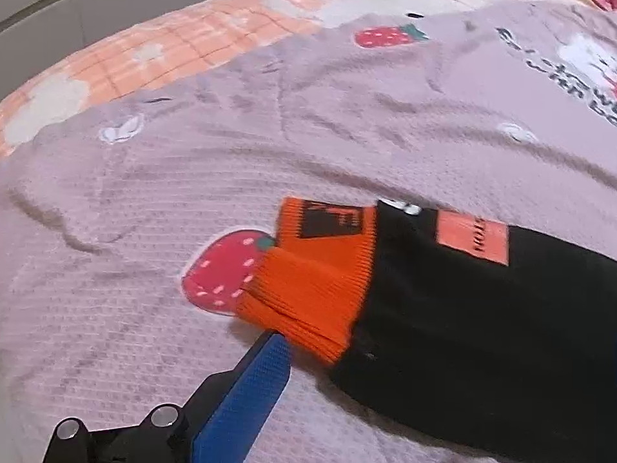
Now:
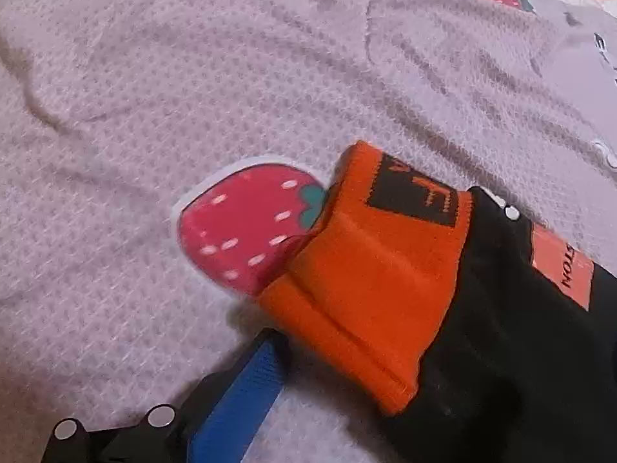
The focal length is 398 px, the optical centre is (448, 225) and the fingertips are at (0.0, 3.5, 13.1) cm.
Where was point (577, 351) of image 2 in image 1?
[500, 299]
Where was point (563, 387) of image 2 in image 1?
[488, 329]
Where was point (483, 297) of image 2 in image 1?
[396, 275]
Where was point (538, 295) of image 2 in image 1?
[448, 264]
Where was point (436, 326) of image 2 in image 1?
[357, 303]
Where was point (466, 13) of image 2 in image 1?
[359, 67]
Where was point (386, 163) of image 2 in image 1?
[306, 206]
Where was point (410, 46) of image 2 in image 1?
[315, 114]
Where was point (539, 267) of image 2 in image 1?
[446, 243]
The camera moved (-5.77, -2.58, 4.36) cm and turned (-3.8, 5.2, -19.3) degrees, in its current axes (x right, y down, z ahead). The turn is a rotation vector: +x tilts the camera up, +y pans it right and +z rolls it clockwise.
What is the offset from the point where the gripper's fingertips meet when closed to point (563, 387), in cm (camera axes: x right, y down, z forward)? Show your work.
Same point in image 1: (488, 329)
Lens distortion: noticeable, but triangulation still works here
Corrected for the turn = (488, 329) rotated by (3.8, -5.2, 19.3) degrees = (420, 303)
Parallax in x = 420 − 563 = -143 px
Pixels from centre = 420 − 448 = -28 px
Depth = (focal length × move right − pixels from centre × move ahead) / parallax = (398 × (-5.77) − (-28) × 4.36) / (-143) = (-2296.46 − (-122.08)) / (-143) = -2174.38 / (-143) = 15.2 cm
Right of the camera ≈ 4.8 cm
Down from the camera ≈ 6.8 cm
Offset = (right, down, depth) − fingertips = (4.8, 6.8, 15.2) − (0.0, 3.5, 13.1) = (4.8, 3.3, 2.1) cm
Between the fingers? no
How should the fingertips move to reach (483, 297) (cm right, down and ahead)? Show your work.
Same point in image 1: (396, 275)
Lens distortion: small
Corrected for the turn = (396, 275) rotated by (3.8, -5.2, 19.3) degrees = (350, 223)
Parallax in x = 350 − 483 = -133 px
Pixels from centre = 350 − 448 = -98 px
Depth = (focal length × move right − pixels from centre × move ahead) / parallax = (398 × (-5.77) − (-98) × 4.36) / (-133) = (-2296.46 − (-427.28)) / (-133) = -1869.18 / (-133) = 14.1 cm
Right of the camera = (x − centre x) × depth / focal length = (483 − 448) × 14.1 / 398 = 1.2 cm
Down from the camera = (y − centre y) × depth / focal length = (297 − 225) × 14.1 / 398 = 2.6 cm
Offset = (right, down, depth) − fingertips = (1.2, 2.6, 14.1) − (0.0, 3.5, 13.1) = (1.2, -0.9, 1.0) cm
Between the fingers? maybe
